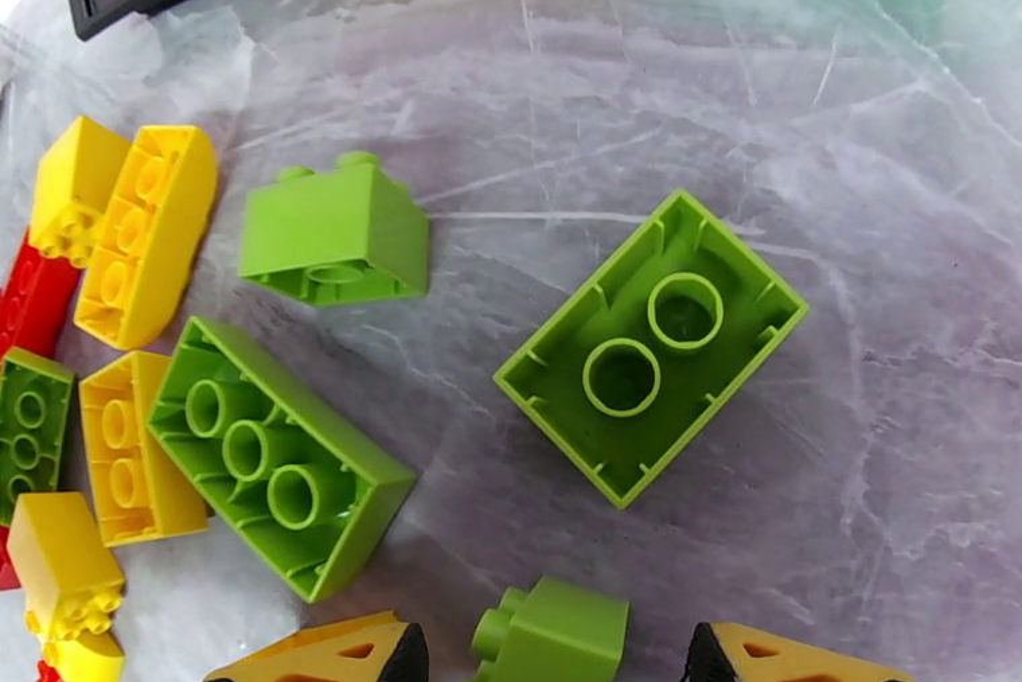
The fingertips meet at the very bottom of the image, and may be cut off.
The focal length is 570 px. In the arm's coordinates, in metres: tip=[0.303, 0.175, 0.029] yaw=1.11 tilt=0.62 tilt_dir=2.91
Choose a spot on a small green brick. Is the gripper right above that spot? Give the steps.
Small green brick: at (545, 675)
Going straight down, the gripper lands at: (565, 651)
Error right in the picture ≈ -0.003 m
Error up in the picture ≈ -0.003 m
Picture right, in the arm's axes = (cos(yaw), sin(yaw)) = (cos(1.11), sin(1.11)) = (0.445, 0.896)
Picture up, in the arm's axes = (-sin(yaw), cos(yaw)) = (-0.896, 0.445)
Move = error right × picture right + error up × picture up = -0.003 × (0.445, 0.896) + (-0.003) × (-0.896, 0.445) = (0.001, -0.004) m
New position = tip + move = (0.303, 0.175) + (0.001, -0.004) = (0.304, 0.171) m
Length of the move = √(0.001² + (-0.004)²) = 0.004 m
Lined up (within 0.02 m)? 0.004 < 0.02, so yes
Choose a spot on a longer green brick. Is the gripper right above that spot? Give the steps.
Longer green brick: at (276, 453)
Going straight down, the gripper lands at: (565, 651)
Error right in the picture ≈ -0.063 m
Error up in the picture ≈ 0.034 m
Picture right, in the arm's axes = (cos(yaw), sin(yaw)) = (cos(1.11), sin(1.11)) = (0.445, 0.896)
Picture up, in the arm's axes = (-sin(yaw), cos(yaw)) = (-0.896, 0.445)
Move = error right × picture right + error up × picture up = -0.063 × (0.445, 0.896) + 0.034 × (-0.896, 0.445) = (-0.058, -0.041) m
New position = tip + move = (0.303, 0.175) + (-0.058, -0.041) = (0.245, 0.134) m
Length of the move = √((-0.058)² + (-0.041)²) = 0.071 m
Lined up (within 0.02 m)? 0.071 ≥ 0.02, so no
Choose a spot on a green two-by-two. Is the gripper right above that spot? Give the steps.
Green two-by-two: at (652, 346)
Going straight down, the gripper lands at: (565, 651)
Error right in the picture ≈ 0.015 m
Error up in the picture ≈ 0.053 m
Picture right, in the arm's axes = (cos(yaw), sin(yaw)) = (cos(1.11), sin(1.11)) = (0.445, 0.896)
Picture up, in the arm's axes = (-sin(yaw), cos(yaw)) = (-0.896, 0.445)
Move = error right × picture right + error up × picture up = 0.015 × (0.445, 0.896) + 0.053 × (-0.896, 0.445) = (-0.041, 0.037) m
New position = tip + move = (0.303, 0.175) + (-0.041, 0.037) = (0.262, 0.212) m
Length of the move = √((-0.041)² + 0.037²) = 0.055 m
Lined up (within 0.02 m)? 0.055 ≥ 0.02, so no
